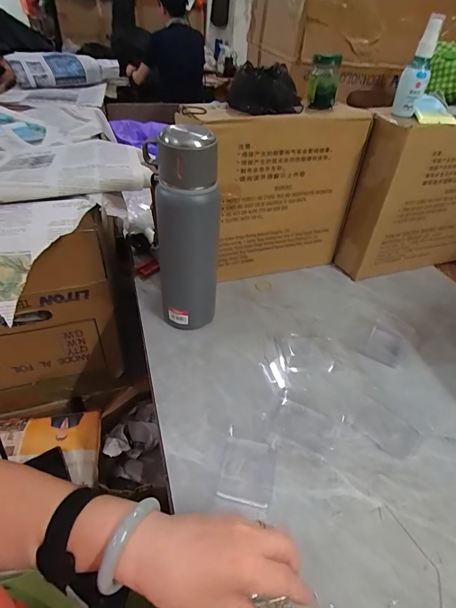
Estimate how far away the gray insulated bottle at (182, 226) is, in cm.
45.7
